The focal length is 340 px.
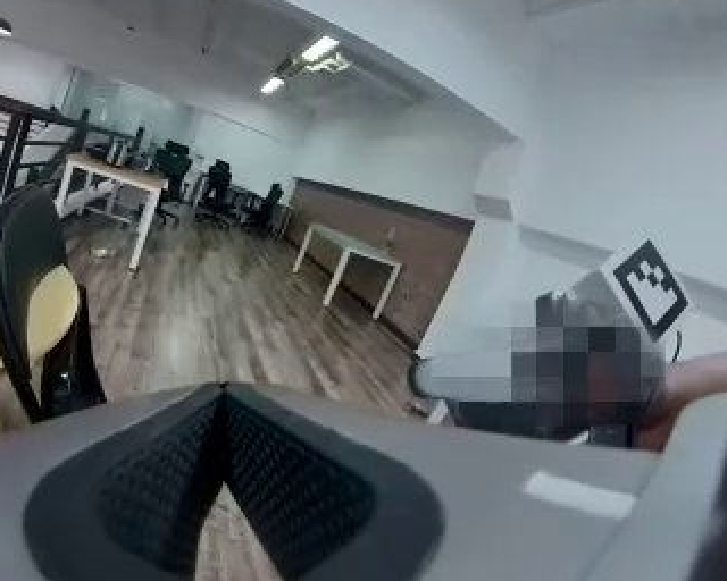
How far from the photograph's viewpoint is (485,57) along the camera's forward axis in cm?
243.5

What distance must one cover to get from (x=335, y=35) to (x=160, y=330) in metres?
2.22

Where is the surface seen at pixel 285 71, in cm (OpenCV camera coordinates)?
(-96.4, -325.7, 438.8)

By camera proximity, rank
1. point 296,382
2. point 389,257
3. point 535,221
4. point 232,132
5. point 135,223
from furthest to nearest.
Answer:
point 232,132
point 389,257
point 135,223
point 535,221
point 296,382

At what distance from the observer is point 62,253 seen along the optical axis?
54.3cm

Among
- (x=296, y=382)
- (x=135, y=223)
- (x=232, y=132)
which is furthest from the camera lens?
(x=232, y=132)

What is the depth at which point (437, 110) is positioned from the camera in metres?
4.04

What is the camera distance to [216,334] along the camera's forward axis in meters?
2.11

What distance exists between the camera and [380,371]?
291.2cm

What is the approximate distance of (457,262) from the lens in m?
3.54

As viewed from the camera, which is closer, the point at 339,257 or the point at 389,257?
the point at 389,257

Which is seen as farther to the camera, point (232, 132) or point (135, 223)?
point (232, 132)

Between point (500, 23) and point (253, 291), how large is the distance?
3248mm

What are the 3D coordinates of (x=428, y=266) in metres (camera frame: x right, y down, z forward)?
(0.688, -0.242, 3.838)

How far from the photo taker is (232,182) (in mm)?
5267

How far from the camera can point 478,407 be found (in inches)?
9.01

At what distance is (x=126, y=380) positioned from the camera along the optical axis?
1.27 metres

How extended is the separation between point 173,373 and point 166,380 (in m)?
0.07

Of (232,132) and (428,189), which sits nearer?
(428,189)

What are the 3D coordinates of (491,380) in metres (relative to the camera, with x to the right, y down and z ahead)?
(0.076, 0.053, 0.215)

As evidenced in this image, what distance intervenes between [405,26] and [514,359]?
8.396ft

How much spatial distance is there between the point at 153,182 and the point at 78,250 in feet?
2.75

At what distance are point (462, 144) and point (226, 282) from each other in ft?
9.50
